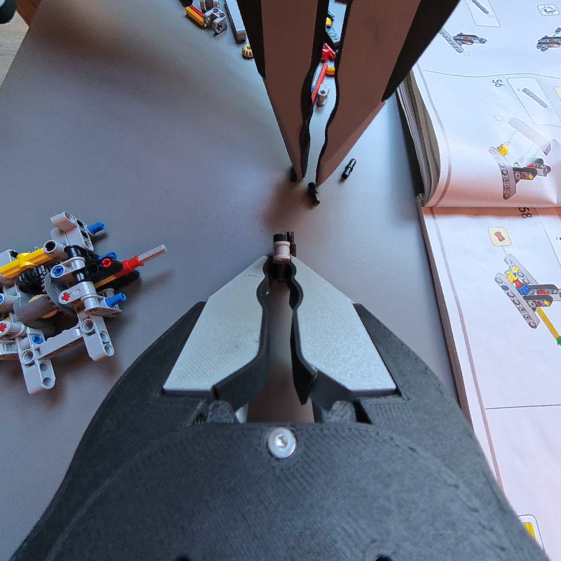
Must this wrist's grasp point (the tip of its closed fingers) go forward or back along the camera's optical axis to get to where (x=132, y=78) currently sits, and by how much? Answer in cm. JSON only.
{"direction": "forward", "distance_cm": 4.3}

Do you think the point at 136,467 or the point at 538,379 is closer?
the point at 136,467

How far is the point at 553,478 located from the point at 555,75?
28.8 centimetres

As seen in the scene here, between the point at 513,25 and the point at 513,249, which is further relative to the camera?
the point at 513,25

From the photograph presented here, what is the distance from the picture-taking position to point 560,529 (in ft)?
0.391

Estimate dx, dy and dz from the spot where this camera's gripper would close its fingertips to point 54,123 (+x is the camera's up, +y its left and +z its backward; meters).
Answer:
(0.107, 0.174, -0.029)

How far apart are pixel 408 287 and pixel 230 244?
0.122 m

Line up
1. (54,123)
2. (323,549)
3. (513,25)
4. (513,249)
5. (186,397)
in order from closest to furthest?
1. (323,549)
2. (186,397)
3. (513,249)
4. (54,123)
5. (513,25)

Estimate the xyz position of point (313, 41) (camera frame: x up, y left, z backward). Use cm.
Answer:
(10.5, -1.5, -10.3)

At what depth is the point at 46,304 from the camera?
12.3cm

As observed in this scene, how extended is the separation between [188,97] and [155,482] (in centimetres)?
24.4

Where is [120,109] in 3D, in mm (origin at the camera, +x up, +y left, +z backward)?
(136, 127, -187)

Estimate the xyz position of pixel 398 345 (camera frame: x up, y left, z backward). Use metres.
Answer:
(-0.021, -0.039, -0.078)

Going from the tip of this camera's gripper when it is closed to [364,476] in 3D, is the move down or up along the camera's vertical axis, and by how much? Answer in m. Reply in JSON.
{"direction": "down", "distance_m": 0.051}

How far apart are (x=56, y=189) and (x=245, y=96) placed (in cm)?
15.9

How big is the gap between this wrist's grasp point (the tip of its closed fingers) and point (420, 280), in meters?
0.094

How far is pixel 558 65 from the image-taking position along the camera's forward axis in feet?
0.639

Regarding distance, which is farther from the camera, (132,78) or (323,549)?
(132,78)

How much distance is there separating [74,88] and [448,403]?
12.24 inches

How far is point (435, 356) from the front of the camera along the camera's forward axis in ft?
0.471

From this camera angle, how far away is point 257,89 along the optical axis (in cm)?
19.7

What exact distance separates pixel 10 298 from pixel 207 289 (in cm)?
10.0

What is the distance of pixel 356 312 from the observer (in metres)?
0.091

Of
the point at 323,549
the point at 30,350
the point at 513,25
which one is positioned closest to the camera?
the point at 323,549

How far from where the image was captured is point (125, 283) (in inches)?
5.78

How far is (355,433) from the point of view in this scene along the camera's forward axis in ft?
0.168

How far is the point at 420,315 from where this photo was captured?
151 millimetres
